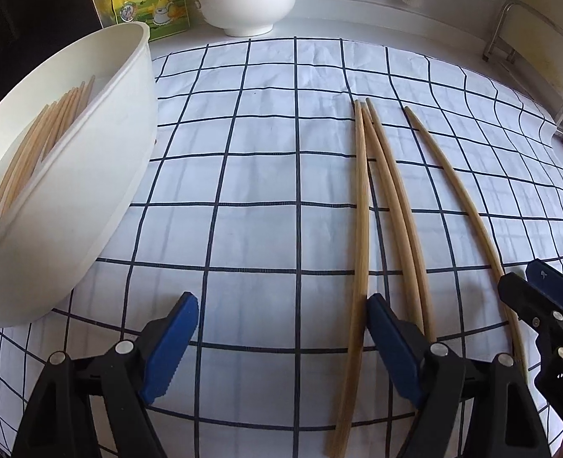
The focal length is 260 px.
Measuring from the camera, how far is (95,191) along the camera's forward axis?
0.317ft

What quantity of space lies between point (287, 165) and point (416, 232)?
8.7 centimetres

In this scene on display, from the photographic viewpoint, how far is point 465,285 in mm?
120

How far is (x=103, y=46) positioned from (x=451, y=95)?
1.190 ft

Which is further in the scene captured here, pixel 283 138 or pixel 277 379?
pixel 283 138

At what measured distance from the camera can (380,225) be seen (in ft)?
0.45

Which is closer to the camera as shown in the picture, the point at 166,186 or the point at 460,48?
the point at 166,186

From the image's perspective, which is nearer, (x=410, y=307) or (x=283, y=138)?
(x=410, y=307)

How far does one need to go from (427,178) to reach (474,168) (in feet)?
0.19

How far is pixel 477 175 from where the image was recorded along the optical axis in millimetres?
157

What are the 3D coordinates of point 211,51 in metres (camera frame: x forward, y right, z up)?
(0.215, -0.073, 0.185)

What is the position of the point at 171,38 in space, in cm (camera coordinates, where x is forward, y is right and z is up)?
(28.6, -16.8, 28.9)

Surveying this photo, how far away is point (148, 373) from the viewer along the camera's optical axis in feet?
0.21

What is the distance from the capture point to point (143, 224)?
140 mm

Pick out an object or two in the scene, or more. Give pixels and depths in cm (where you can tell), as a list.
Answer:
- white basin (114, 181): 11.0 cm
- single chopstick (469, 203): 14.3 cm
- yellow seasoning pouch (148, 1)
- checked cloth (261, 156): 16.0 cm

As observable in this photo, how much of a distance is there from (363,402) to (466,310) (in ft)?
0.26

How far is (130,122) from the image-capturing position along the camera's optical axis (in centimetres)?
10.7

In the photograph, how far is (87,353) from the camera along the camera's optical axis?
0.340 ft
